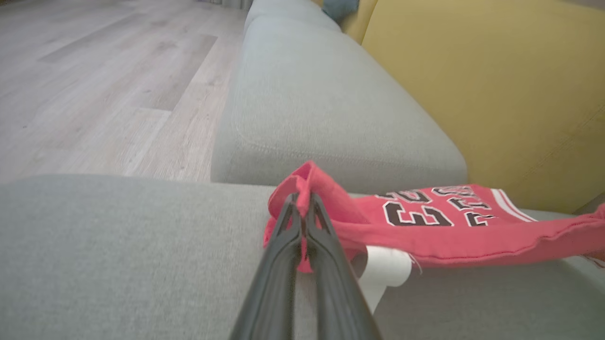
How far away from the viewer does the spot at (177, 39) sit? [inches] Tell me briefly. The spot at (177, 39) sits 63.8 in from the camera.
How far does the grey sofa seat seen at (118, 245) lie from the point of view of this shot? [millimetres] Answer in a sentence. The grey sofa seat seen at (118, 245) sits 191 mm from the camera.
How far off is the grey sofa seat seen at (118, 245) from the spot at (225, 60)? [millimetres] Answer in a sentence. Measured point to point, the spot at (225, 60) and the grey sofa seat seen at (118, 245) are 1628 mm apart.
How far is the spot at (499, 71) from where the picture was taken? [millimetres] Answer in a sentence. From the viewpoint of this photo, the spot at (499, 71) is 518 mm away.
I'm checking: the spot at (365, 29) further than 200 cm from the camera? No.
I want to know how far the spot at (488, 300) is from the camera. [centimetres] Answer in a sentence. The estimated depth of the spot at (488, 300) from the camera is 22.0 cm.
